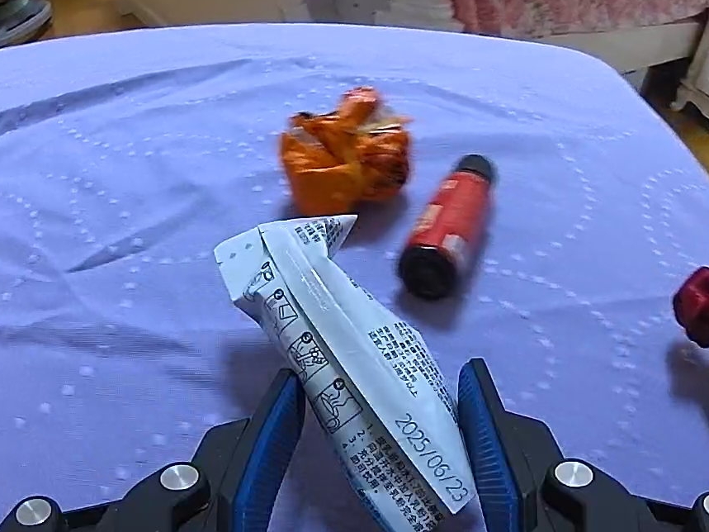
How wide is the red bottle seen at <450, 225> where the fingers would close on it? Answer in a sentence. I'd estimate 2.3 cm.
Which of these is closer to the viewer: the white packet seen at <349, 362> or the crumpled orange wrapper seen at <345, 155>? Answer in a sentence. The white packet sits closer.
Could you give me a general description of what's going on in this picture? A gripper with two blue-padded fingers is at a white packet with printed text, above a table covered in a lavender cloth. A crumpled orange wrapper and a red cylinder with black ends lie on the table behind it, and a dark red object is partly visible at the right edge.
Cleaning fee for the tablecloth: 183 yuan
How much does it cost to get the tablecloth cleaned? The cleaning fee is 183 yuan.
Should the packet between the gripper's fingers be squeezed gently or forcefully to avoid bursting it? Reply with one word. Gently
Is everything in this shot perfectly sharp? No, some of the objects farther back on the table look a little blurry.
